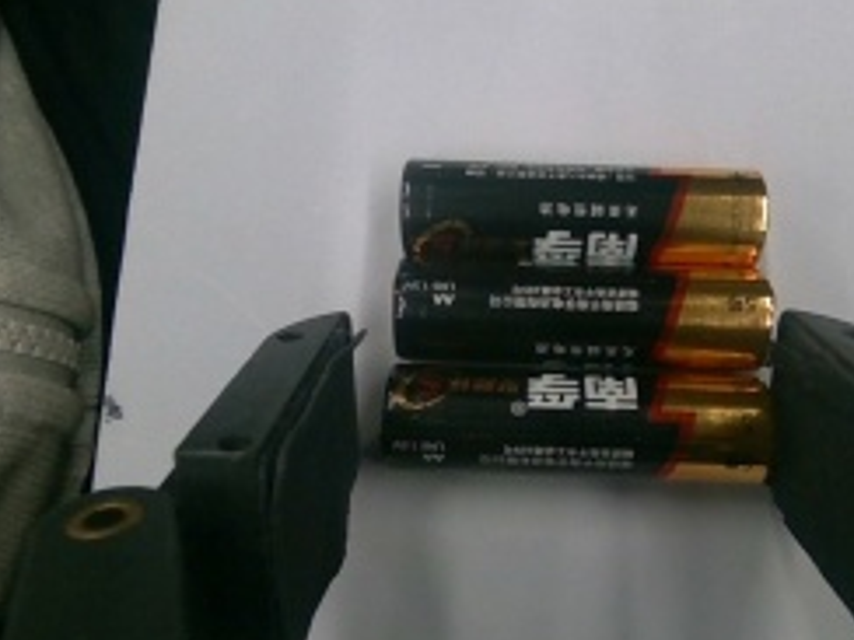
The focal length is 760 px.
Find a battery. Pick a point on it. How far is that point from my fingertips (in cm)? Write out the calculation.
Where the fingertips would meet: pixel (556, 362), depth ≈ 11.2 cm
Battery: pixel (519, 215), depth ≈ 10.1 cm
Forward = object depth - fingertip depth = 10.1 - 11.2 = -1.1 cm
Right of the fingertips ≈ -0.6 cm
Down from the fingertips ≈ -2.0 cm
Straight-line distance = sqrt(forward^2 + right^2 + down^2) = sqrt((-1.1)^2 + (-0.6)^2 + (-2.0)^2) = 2.4 cm
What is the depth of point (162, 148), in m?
0.12
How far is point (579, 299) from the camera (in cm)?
9.8
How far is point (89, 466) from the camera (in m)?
0.16
